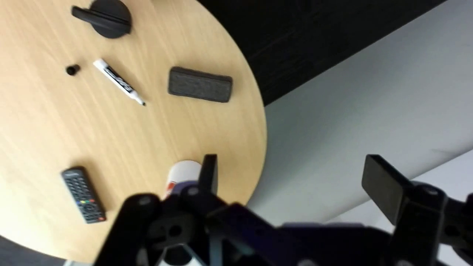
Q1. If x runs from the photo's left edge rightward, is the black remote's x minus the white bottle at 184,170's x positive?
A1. no

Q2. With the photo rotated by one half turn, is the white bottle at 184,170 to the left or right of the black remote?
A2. left

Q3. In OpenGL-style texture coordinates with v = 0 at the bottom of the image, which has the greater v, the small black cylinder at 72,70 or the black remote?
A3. the small black cylinder

